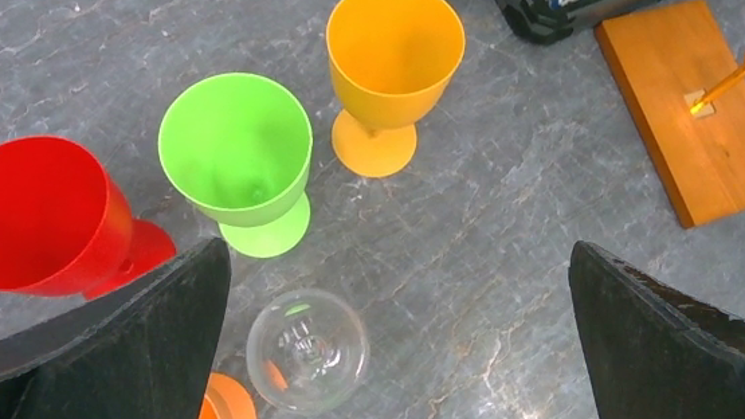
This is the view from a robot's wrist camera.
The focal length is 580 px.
Is the green cup located at column 235, row 130 within a 35 cm straight-line reach from the fingertips of the gripper?
=> yes
Compared to the red cup located at column 38, row 231, is the orange cup located at column 393, row 32 more to the left or to the right in this photo?
=> right
Suppose the gripper extends 50 cm forward. Do the fingertips end up short of the point level with the orange cup located at column 393, row 32?
=> no
Hey, if I nudge the gripper 20 cm forward, are the fingertips going to end up past the red cup located at column 38, row 231?
=> yes
Going by the picture alone, is the orange cup located at column 393, row 32 up or down from the green cup located at column 235, row 130? One word.
=> up
